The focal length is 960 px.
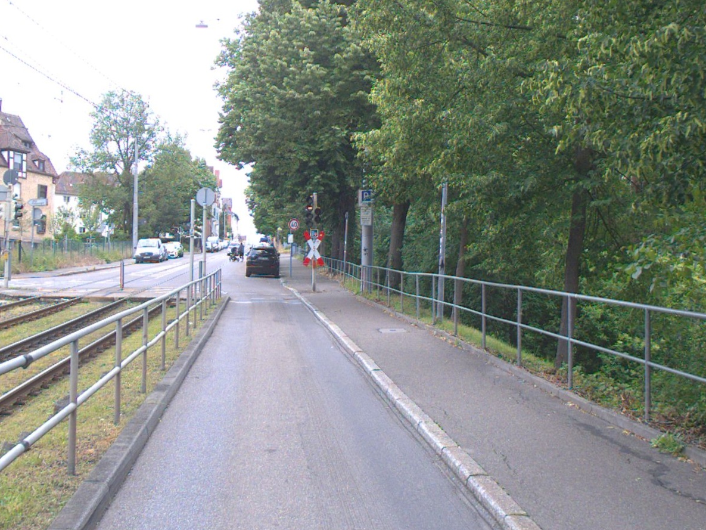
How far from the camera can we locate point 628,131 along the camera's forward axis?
5.96 metres

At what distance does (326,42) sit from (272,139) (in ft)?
11.6

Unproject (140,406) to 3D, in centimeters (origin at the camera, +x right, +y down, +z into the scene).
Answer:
(-207, 131, 930)

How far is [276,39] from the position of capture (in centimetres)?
2561

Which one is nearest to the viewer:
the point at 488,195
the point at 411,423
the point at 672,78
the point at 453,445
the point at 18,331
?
the point at 672,78

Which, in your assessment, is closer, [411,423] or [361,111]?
[411,423]

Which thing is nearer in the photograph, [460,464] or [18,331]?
[460,464]

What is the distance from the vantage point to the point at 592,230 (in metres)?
15.2

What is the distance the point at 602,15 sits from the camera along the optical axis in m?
7.96

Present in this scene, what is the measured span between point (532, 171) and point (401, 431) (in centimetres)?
564

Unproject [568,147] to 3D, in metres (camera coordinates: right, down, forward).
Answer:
(1.51, -0.79, 6.88)

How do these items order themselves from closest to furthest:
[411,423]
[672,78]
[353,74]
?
1. [672,78]
2. [411,423]
3. [353,74]

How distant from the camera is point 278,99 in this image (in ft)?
84.4

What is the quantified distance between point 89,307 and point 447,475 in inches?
956

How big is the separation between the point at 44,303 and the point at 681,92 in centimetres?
2849

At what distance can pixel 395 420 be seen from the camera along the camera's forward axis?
9247 mm

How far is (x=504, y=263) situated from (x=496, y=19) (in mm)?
8223

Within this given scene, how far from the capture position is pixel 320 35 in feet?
84.3

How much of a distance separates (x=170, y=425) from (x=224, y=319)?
1316 centimetres

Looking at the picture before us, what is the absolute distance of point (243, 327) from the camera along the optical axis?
764 inches

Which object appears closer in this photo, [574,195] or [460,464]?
[460,464]

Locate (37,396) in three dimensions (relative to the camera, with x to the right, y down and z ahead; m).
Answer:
(-4.58, 1.82, 13.76)

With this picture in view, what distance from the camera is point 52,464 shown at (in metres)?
6.66
